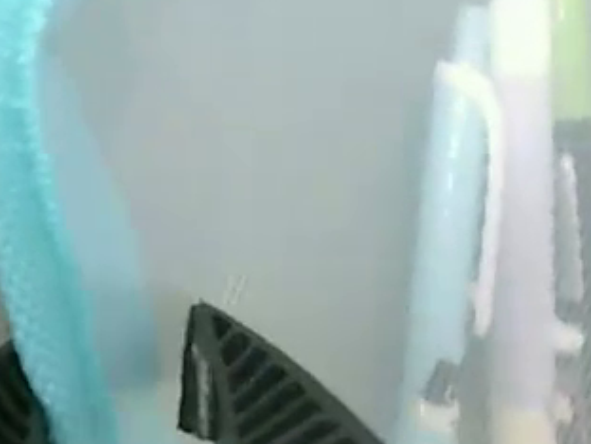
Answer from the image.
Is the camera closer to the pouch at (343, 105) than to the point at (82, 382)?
No.
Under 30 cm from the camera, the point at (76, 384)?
Yes.
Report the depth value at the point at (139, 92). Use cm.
Approximately 16.2 cm.
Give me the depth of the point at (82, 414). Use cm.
Estimated at 12.2 cm.
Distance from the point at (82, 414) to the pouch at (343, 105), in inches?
It comes to 3.4 in.
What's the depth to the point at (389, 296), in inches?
It's about 7.3 in away.
